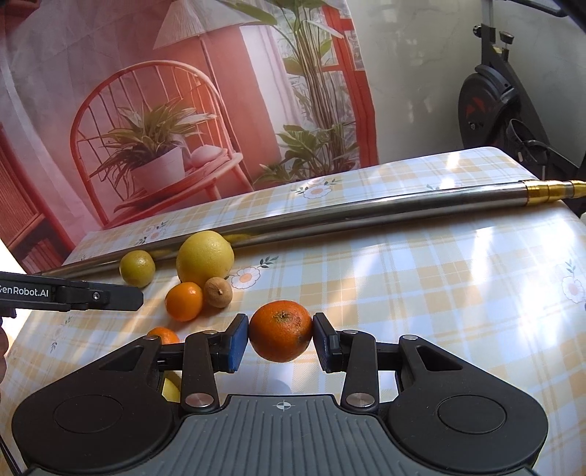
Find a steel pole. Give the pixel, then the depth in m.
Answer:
(329,216), 0.267 m

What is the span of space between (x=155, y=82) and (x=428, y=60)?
1150 millimetres

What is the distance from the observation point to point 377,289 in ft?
0.703

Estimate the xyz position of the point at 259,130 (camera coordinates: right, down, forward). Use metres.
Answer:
(-0.057, -0.346, 0.696)

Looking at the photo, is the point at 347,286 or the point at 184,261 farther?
the point at 184,261

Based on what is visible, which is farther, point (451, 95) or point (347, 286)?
point (451, 95)

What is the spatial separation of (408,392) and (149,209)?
0.727 m

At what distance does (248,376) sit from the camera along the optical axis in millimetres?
191

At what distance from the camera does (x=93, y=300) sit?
0.135 m

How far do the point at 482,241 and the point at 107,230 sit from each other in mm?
673

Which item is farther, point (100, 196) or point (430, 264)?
point (100, 196)

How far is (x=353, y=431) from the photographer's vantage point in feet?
0.149

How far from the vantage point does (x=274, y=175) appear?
0.792 meters

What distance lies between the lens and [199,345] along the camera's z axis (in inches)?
3.45

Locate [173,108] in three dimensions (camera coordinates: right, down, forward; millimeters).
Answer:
(-257, -356, 553)

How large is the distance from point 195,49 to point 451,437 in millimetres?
741

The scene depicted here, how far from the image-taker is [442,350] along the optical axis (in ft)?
0.243

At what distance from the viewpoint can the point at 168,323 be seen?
0.258m
